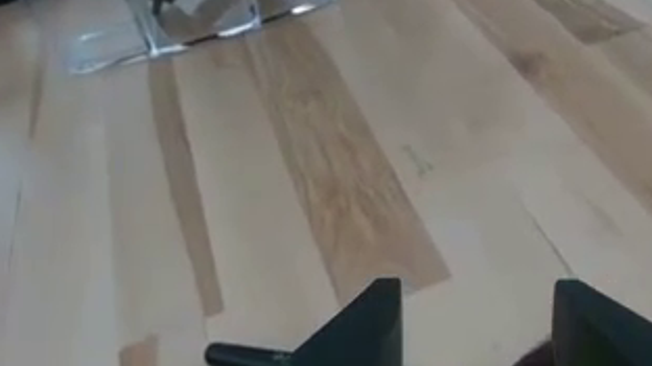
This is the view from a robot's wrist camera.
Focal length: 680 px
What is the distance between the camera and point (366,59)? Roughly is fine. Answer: Close to 39cm.
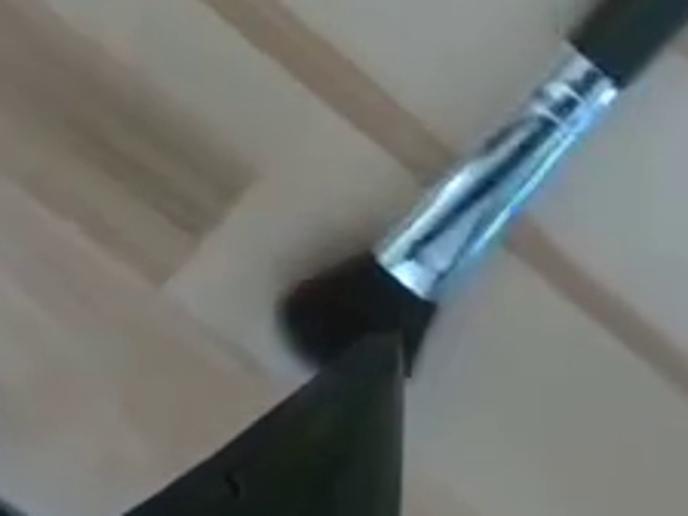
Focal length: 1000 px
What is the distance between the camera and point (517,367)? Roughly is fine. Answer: Close to 18cm.
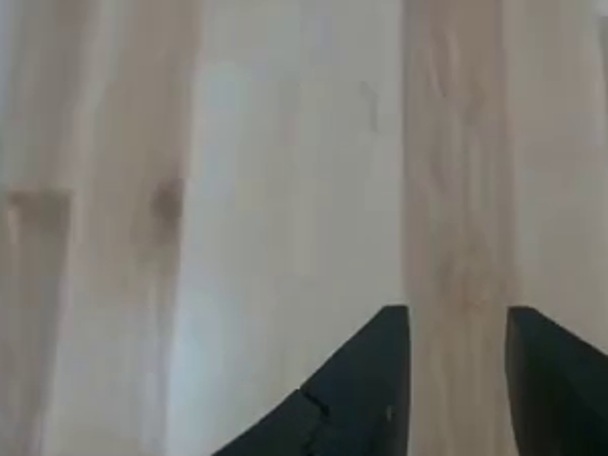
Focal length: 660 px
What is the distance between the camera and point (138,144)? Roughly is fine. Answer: Close to 28cm.
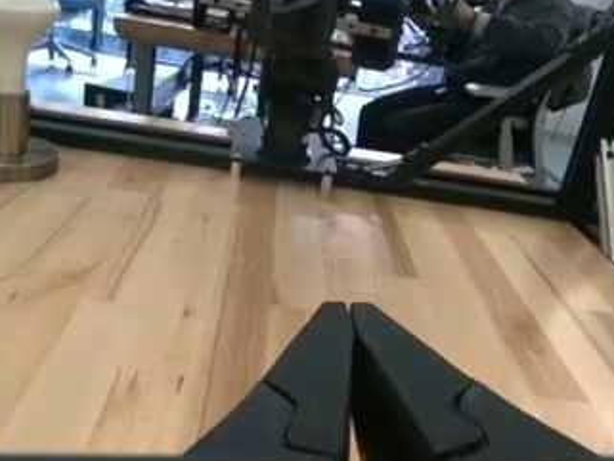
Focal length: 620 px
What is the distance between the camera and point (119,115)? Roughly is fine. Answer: Close to 85cm.
